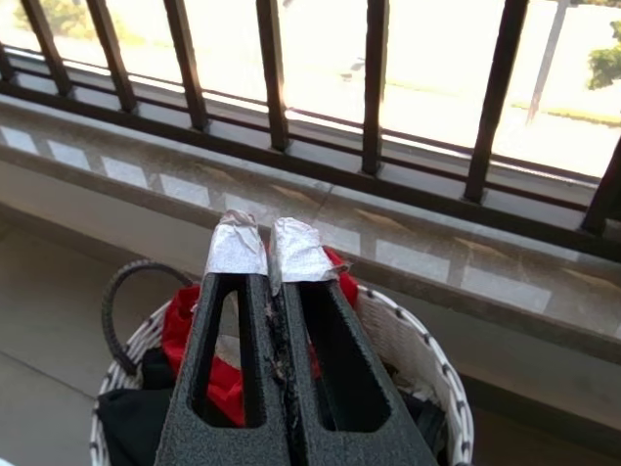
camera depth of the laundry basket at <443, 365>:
68 centimetres
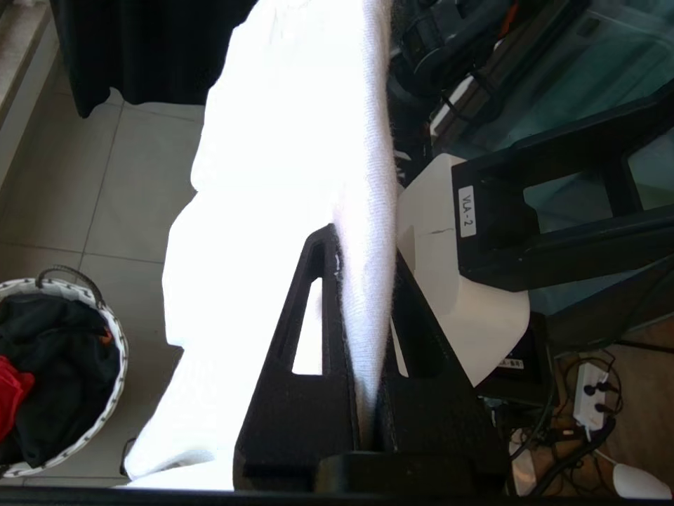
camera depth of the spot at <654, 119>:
28 centimetres
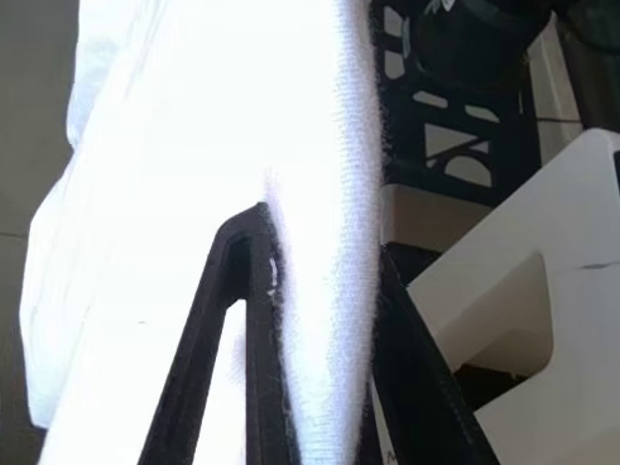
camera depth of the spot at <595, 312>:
35 centimetres
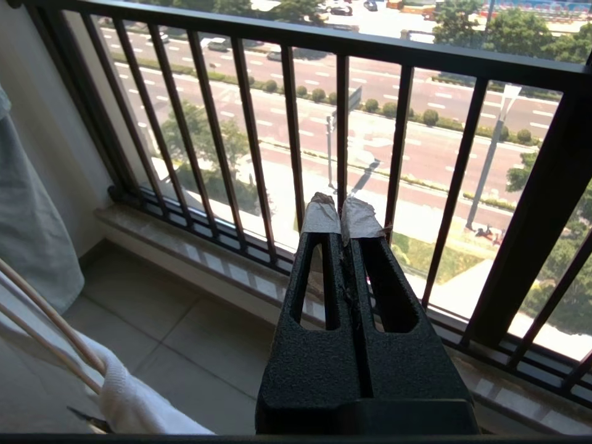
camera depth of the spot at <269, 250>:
143 centimetres
